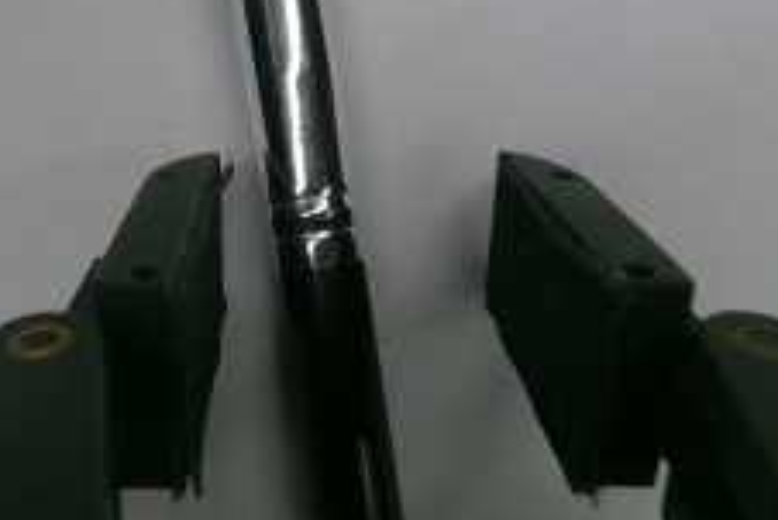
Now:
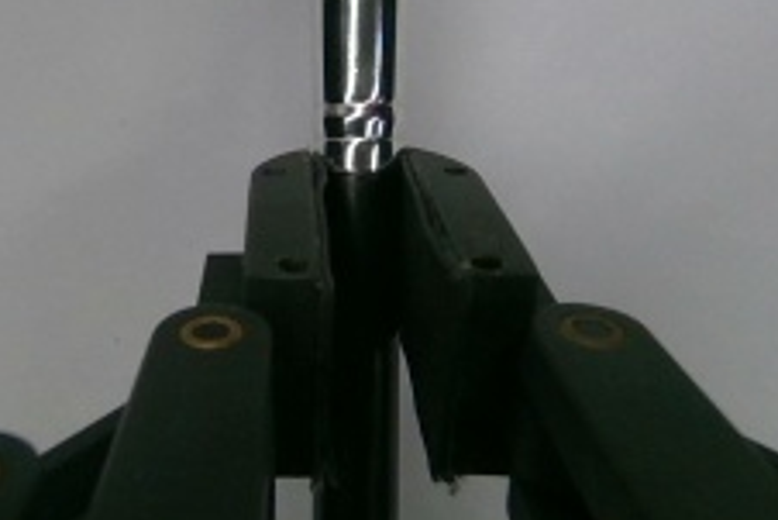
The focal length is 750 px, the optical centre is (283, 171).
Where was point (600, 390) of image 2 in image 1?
on the gripper
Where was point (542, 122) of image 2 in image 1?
[690, 203]
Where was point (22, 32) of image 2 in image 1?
out of view
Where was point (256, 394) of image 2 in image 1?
on the gripper
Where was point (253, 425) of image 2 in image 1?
on the gripper
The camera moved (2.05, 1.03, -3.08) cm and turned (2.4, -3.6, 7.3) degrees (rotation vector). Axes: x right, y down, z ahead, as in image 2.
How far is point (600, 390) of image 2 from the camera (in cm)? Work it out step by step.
Same point in image 1: it moves with the camera, so can't triangulate
Depth ≈ 6.1 cm
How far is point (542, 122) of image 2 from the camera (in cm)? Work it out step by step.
Same point in image 1: (690, 203)
Lens distortion: small
Corrected for the turn = (690, 203) rotated by (-2.4, 3.6, -7.3) degrees = (757, 179)
Disparity in x = 757 - 542 = 215 px
Pixels from centre = 757 - 283 = 474 px
Depth = (focal length × move right - pixels from centre × move ahead) / disparity = (750 × 2.05 - 474 × (-3.08)) / 215 = (1537.5 - (-1459.92)) / 215 = 2997.42 / 215 = 13.9 cm
